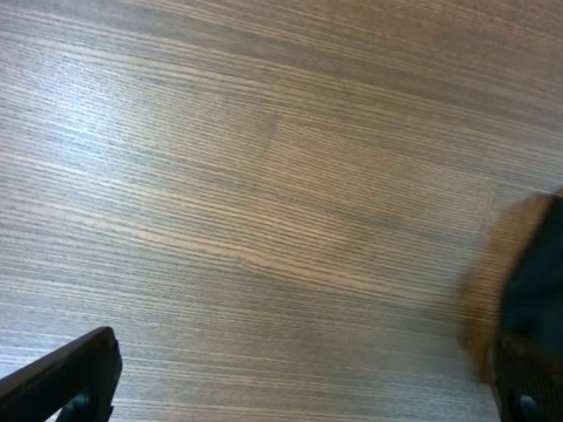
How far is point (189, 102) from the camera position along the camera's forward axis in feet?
0.77

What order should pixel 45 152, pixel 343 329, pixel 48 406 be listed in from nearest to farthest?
1. pixel 48 406
2. pixel 45 152
3. pixel 343 329

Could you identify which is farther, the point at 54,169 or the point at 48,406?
the point at 54,169

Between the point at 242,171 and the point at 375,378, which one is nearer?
the point at 242,171

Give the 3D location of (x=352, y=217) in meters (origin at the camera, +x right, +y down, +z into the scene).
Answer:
(0.048, 0.004, 0.252)

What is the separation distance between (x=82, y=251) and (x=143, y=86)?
10.5 centimetres

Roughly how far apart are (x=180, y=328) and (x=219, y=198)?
0.283 feet

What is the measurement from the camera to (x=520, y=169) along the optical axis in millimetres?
264

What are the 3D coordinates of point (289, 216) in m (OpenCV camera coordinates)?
(0.005, 0.003, 0.247)

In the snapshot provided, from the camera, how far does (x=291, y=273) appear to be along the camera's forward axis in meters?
0.25

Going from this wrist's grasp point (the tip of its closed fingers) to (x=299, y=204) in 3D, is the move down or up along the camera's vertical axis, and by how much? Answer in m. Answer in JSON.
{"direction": "up", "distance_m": 0.038}

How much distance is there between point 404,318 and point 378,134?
129 millimetres

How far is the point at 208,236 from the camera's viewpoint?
0.795ft

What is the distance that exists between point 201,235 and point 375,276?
4.70 inches

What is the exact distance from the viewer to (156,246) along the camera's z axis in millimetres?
239

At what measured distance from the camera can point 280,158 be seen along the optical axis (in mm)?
244

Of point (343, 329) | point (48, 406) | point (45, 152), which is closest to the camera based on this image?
point (48, 406)

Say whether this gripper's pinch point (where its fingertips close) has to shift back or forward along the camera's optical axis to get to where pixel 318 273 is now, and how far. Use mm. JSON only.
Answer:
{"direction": "forward", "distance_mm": 157}

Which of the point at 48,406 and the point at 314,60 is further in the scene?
the point at 314,60

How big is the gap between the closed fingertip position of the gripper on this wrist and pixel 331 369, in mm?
182

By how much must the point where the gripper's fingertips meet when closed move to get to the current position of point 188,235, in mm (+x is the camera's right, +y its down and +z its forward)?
(-63, -19, 146)

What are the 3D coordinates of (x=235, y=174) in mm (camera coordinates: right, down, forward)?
(-29, -23, 241)

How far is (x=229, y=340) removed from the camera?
0.816 ft

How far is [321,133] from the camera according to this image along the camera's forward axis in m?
0.25

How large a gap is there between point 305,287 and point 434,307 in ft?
0.31

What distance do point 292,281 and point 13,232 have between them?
0.549 feet

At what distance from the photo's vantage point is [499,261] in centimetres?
26.8
